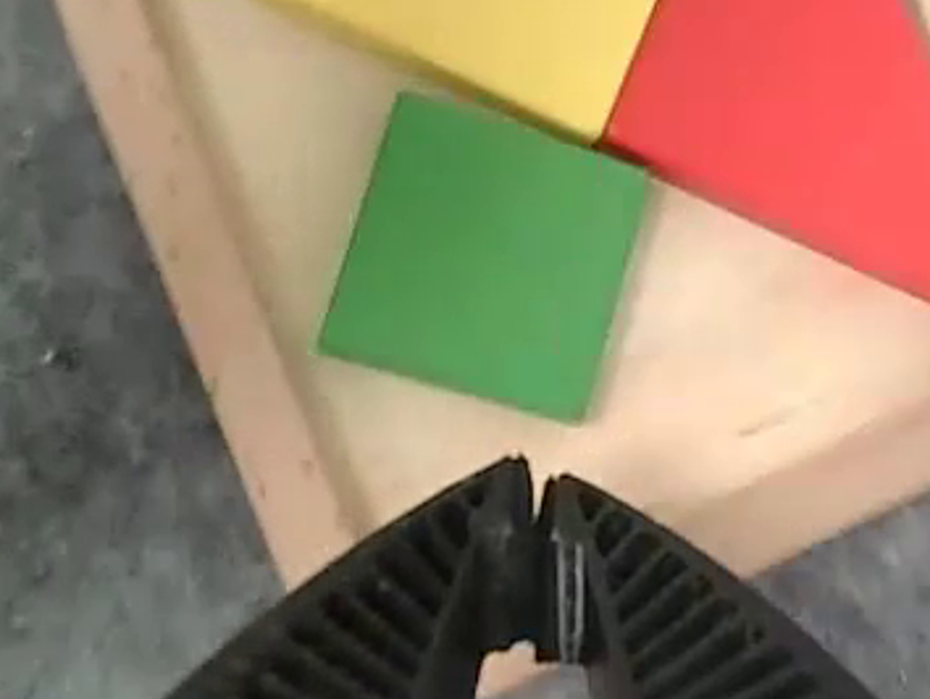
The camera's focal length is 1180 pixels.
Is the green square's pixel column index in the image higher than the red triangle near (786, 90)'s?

No

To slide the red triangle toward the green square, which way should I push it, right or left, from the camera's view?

Left

